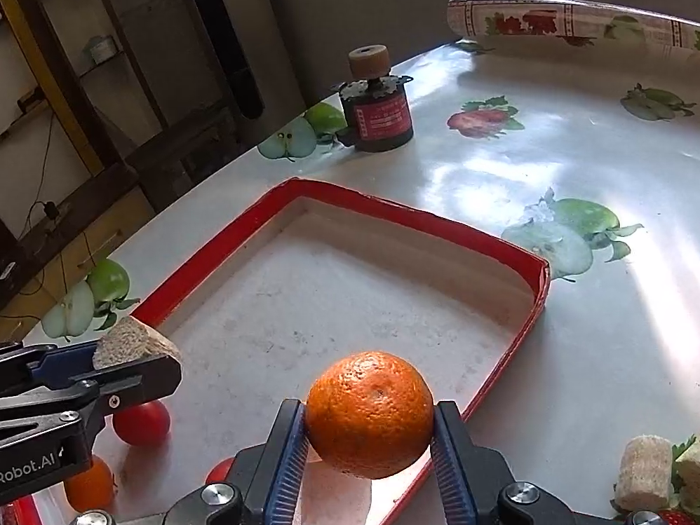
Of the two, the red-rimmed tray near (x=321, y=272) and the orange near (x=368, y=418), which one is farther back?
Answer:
The red-rimmed tray.
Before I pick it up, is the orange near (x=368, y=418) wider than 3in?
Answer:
No.
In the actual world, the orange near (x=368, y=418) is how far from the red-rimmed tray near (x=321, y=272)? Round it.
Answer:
7in.
